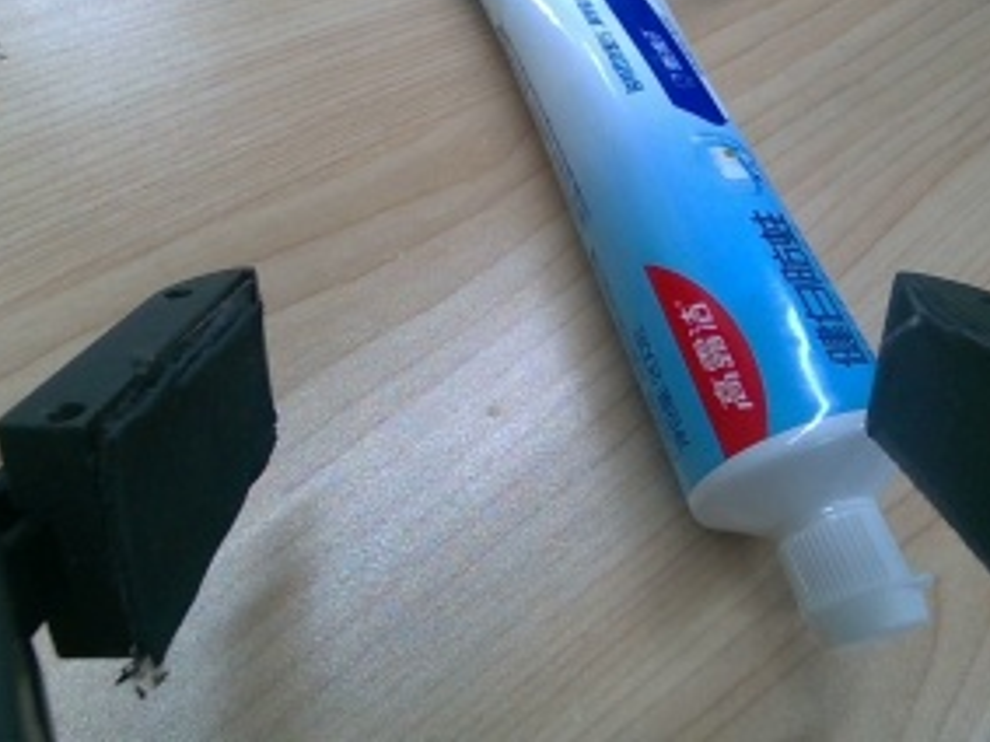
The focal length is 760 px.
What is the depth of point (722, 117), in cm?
14.9
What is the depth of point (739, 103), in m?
0.203
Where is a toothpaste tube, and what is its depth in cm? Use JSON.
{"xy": [753, 362], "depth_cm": 11.6}
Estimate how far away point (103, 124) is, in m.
0.164
